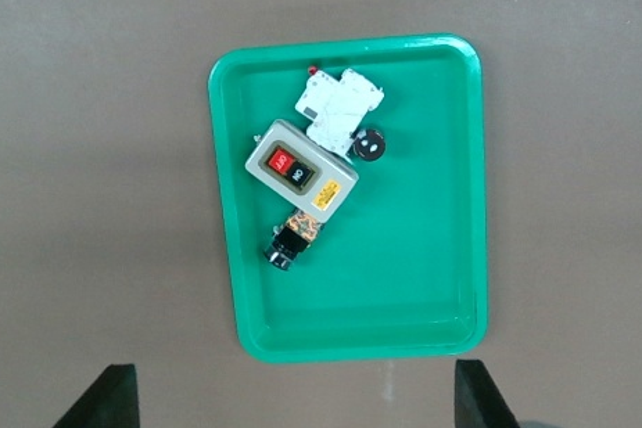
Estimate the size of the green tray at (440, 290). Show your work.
True size ≈ 33.4 cm
Opposite edges: (342, 40), (362, 359)
Apparent size = √((362 - 342)² + (359 - 40)²) = 320 px
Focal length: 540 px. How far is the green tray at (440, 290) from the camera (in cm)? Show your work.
Depth = focal length × true size / apparent size = 540 × 33.4 / 320 = 56.4 cm
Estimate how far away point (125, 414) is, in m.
0.142
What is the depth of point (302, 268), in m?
0.581
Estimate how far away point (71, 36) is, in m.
0.543
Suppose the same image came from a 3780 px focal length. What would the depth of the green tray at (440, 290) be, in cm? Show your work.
Depth = focal length × true size / apparent size = 3780 × 33.4 / 320 = 394.5 cm
